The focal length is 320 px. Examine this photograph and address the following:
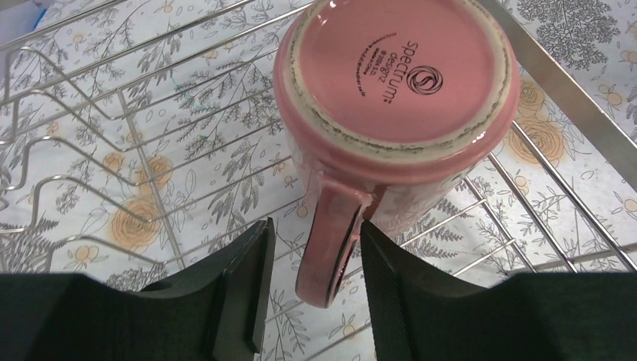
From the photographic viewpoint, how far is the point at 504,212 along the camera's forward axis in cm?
23.3

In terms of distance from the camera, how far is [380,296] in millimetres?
98

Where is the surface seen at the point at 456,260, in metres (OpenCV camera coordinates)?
(0.095, 0.053, 0.224)

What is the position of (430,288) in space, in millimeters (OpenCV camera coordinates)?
(24, 23, 71)

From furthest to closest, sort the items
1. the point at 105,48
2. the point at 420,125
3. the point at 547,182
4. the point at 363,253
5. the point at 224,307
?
the point at 105,48, the point at 547,182, the point at 363,253, the point at 420,125, the point at 224,307

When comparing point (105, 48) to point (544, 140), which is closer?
point (544, 140)

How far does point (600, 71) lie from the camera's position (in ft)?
0.88

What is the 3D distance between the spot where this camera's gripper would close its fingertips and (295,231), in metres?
0.09

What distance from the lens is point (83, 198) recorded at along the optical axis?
0.830ft

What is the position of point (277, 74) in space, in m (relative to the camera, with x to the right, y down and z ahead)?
(-0.015, -0.039, 0.114)

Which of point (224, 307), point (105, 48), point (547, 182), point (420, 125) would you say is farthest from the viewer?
point (105, 48)

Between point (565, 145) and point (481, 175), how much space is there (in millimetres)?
72

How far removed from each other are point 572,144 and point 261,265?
0.853 feet

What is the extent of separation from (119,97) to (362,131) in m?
0.27

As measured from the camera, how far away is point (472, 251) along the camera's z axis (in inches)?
8.87

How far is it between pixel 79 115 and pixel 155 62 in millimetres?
80

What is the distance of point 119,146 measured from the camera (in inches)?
10.50

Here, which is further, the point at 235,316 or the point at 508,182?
the point at 508,182

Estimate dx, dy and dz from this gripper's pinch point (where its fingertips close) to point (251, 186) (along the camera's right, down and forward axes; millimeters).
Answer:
(-51, -17, 100)

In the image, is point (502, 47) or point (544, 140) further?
point (544, 140)

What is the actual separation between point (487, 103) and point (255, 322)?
10.5 cm

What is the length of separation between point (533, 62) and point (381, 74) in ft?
0.29

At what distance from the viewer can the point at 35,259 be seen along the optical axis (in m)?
0.24

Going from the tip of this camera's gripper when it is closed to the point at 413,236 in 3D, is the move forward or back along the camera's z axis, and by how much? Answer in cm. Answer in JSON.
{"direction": "forward", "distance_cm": 8.1}

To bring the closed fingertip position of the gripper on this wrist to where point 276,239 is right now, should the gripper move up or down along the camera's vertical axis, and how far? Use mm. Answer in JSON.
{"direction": "down", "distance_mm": 22}

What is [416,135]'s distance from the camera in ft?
0.34

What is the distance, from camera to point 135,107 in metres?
0.28
